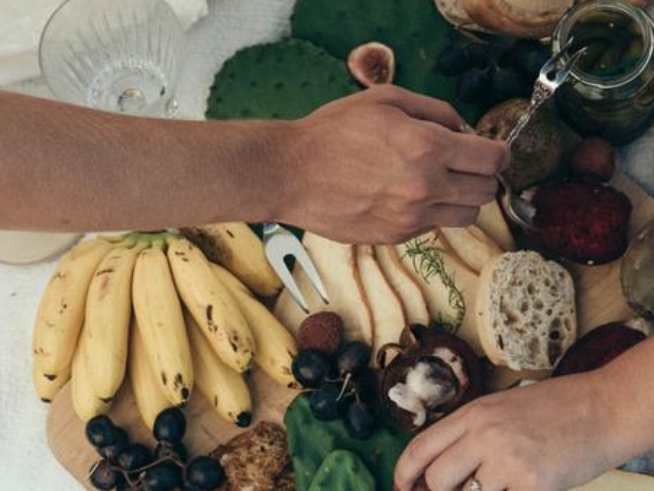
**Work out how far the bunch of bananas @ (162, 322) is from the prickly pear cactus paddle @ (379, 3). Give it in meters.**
0.259 m.

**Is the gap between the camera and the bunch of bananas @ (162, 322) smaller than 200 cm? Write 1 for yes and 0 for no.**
1

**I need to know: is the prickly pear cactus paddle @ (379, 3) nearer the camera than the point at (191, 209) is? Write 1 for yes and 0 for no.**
0

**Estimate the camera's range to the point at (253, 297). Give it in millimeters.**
991 mm.

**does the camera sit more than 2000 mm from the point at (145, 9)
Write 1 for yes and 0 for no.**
0

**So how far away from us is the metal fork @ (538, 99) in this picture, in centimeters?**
92.2 cm.

